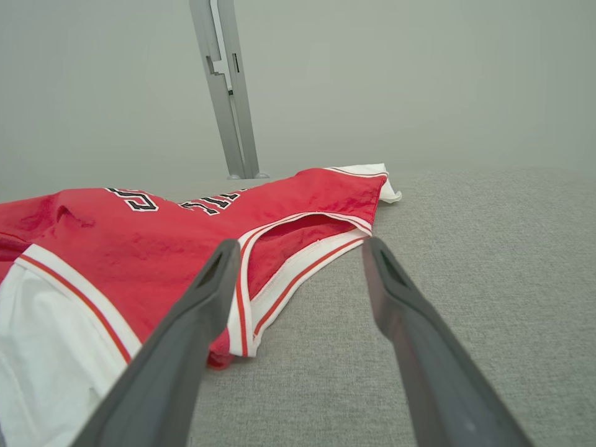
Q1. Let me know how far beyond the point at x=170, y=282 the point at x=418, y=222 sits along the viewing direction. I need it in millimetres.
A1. 90 millimeters

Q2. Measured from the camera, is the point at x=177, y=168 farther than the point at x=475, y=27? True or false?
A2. True

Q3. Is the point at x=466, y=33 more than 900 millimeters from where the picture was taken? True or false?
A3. False

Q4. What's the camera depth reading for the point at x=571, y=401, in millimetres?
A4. 166 millimeters

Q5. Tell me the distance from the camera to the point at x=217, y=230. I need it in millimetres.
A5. 255 millimeters

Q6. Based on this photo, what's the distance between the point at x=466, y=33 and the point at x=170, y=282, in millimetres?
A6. 663 millimeters

